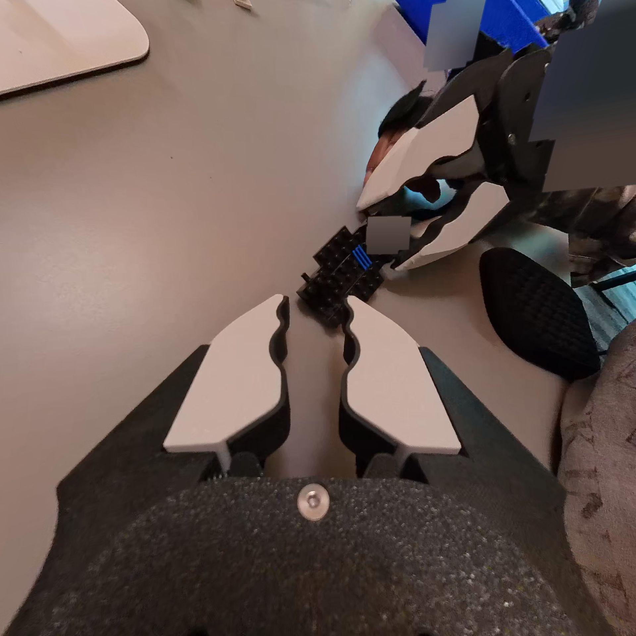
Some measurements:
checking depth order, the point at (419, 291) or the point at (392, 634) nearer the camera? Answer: the point at (392, 634)
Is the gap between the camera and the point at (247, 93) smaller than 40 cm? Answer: yes
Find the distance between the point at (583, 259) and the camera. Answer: 74.0 cm
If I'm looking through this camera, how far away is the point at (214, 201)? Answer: 16.6 cm
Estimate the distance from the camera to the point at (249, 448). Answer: 6.6 cm
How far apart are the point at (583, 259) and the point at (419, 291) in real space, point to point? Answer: 83.7 cm
